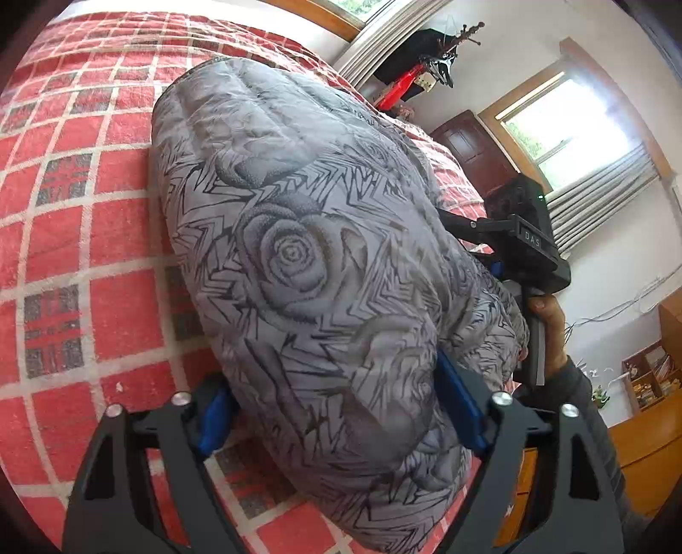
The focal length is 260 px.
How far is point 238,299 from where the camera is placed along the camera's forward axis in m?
0.077

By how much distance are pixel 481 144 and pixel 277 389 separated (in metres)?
2.667

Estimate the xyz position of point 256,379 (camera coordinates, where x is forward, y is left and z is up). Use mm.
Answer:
(76, 27, -31)

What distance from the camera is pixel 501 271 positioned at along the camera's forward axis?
0.217 metres

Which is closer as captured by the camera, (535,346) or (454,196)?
(535,346)

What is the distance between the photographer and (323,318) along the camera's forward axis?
0.076 metres

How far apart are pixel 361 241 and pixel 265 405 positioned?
0.062m

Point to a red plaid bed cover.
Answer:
(85, 239)

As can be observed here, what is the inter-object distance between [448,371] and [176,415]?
0.097m

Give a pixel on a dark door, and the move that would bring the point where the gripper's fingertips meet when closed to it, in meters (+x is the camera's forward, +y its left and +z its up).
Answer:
(473, 149), offset (1.901, -1.243, 1.271)

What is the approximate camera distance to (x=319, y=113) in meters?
0.109

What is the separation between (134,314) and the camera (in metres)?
0.100

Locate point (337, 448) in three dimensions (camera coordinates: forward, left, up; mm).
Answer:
(73, 2, -54)

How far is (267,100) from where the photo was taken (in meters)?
0.104

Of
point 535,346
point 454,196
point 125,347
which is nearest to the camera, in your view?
point 125,347

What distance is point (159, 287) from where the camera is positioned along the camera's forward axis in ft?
0.375

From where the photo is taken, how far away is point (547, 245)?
174mm

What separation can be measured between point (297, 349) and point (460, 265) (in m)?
0.089

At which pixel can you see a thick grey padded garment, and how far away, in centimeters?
[299,256], 7.7 centimeters

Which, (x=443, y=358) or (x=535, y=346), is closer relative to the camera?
(x=443, y=358)
